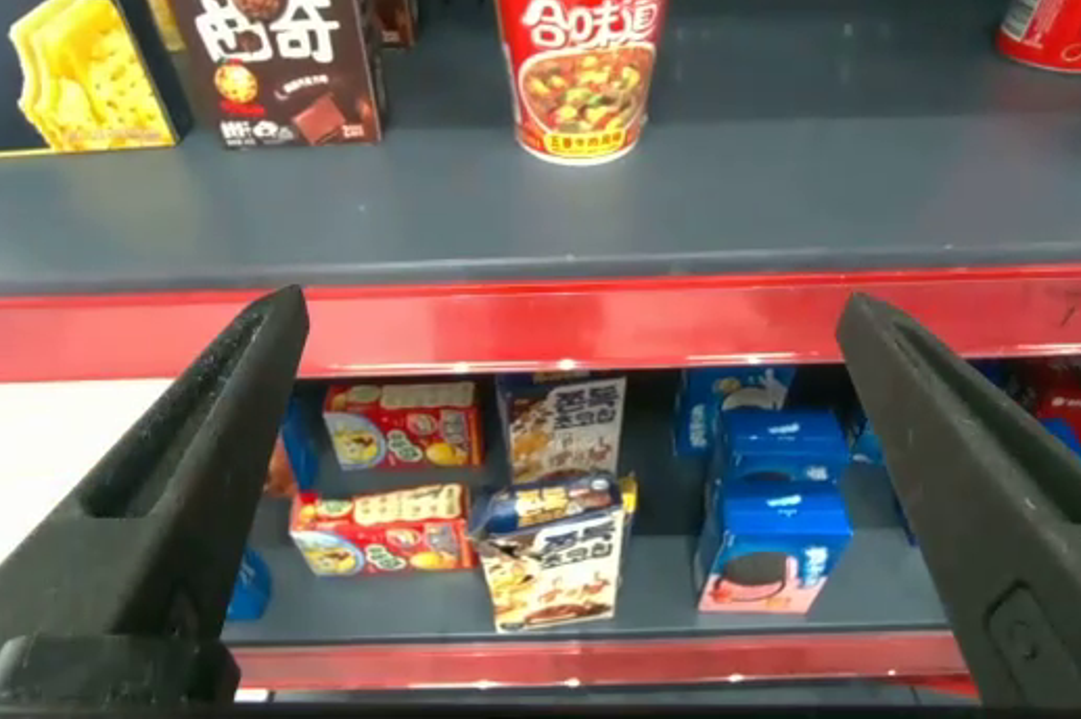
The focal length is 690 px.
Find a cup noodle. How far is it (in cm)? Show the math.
Pixel: (578, 55)
Endpoints: (509, 65), (653, 65)
Apparent size = 653 - 509 = 144 px
Actual size: about 6.9 cm
Distance = focal length * actual size / apparent size = 690 * 6.9 / 144 = 33.1 cm
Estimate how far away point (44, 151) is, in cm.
37.8
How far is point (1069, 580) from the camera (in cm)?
7.1
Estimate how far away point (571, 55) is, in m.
0.307
